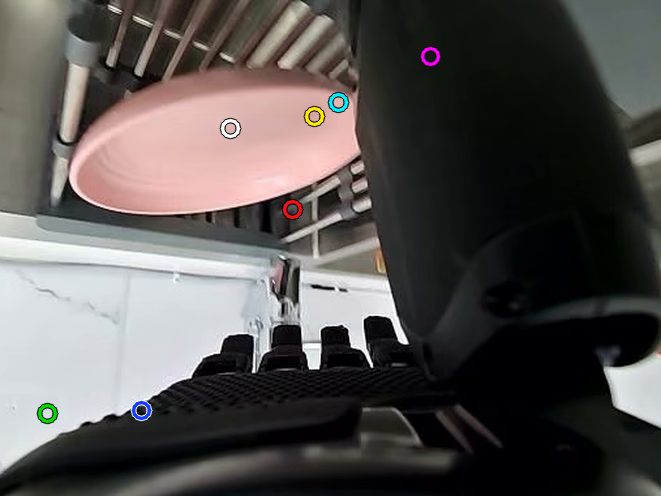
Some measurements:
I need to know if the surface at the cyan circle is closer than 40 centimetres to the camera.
yes
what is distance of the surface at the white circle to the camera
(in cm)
25.9 centimetres
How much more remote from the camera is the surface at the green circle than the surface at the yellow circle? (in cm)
10.8 centimetres
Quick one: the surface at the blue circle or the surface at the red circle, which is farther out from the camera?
the surface at the red circle
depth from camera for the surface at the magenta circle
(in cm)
6.1 centimetres
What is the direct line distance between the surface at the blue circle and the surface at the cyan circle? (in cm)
21.7 centimetres
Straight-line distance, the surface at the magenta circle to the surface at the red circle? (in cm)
34.0 centimetres
